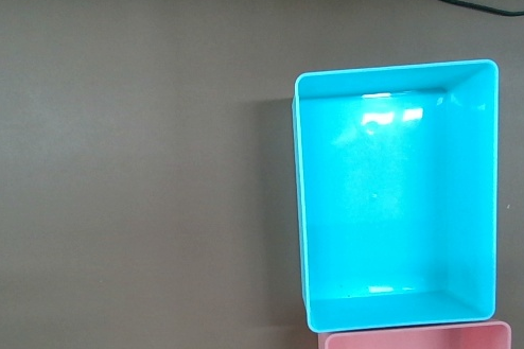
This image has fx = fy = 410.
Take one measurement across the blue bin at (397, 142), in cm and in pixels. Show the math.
Real size ~ 32.4 cm
Edge pixels: (394, 67), (407, 325)
Apparent size = sqrt((407 - 394)**2 + (325 - 67)**2) = 258 px
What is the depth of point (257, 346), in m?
0.63
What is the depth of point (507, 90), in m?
0.58
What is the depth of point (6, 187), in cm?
60.1
